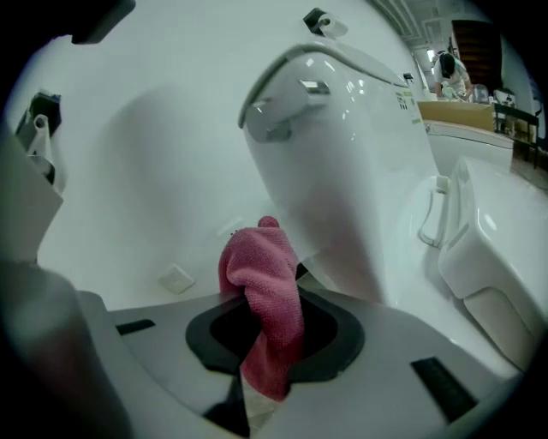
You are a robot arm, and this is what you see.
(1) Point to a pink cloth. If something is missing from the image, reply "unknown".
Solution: x=262, y=282
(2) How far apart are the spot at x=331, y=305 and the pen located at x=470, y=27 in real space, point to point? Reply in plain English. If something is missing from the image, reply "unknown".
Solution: unknown
